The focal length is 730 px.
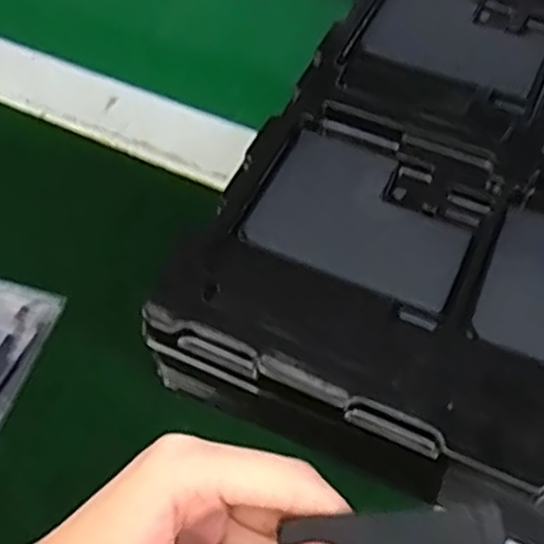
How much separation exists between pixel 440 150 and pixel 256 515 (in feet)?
0.593

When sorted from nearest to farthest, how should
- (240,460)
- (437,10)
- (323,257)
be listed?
(240,460), (323,257), (437,10)

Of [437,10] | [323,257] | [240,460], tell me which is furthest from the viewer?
[437,10]

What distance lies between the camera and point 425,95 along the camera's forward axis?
35.6 centimetres

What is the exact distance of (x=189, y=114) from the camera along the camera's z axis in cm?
40.7

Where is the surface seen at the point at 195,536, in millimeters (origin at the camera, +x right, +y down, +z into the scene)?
(-25, 88, 250)

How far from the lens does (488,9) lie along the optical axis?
38.9 centimetres

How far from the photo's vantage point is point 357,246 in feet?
1.005

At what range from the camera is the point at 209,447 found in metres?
0.231

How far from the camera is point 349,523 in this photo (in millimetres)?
221

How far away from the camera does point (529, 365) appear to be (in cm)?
27.8

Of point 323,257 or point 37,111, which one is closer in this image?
point 323,257

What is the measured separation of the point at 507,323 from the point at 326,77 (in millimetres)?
152

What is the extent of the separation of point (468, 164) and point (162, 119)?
17.5 centimetres

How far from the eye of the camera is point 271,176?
32.8cm

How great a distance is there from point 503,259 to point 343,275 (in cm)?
6.6

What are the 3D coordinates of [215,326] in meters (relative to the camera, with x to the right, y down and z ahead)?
(-0.021, 0.020, 0.281)

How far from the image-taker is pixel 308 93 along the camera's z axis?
1.149 ft

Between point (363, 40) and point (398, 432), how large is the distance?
0.699ft

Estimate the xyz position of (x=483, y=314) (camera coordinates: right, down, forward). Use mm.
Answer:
(84, 16, 285)

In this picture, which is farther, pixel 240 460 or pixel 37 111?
pixel 37 111

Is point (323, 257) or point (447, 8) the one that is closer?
point (323, 257)
